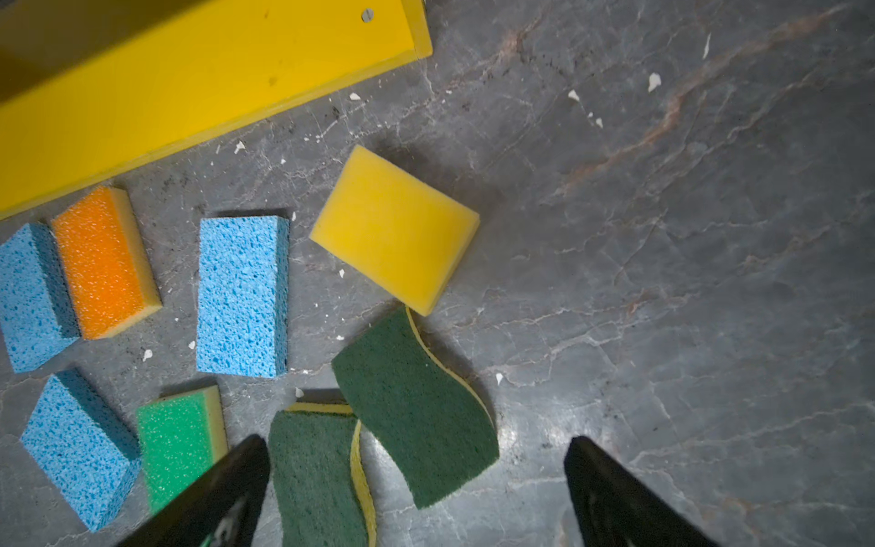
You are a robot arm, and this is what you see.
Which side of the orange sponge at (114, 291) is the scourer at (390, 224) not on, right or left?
left
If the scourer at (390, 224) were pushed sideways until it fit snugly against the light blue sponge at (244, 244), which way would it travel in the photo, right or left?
left
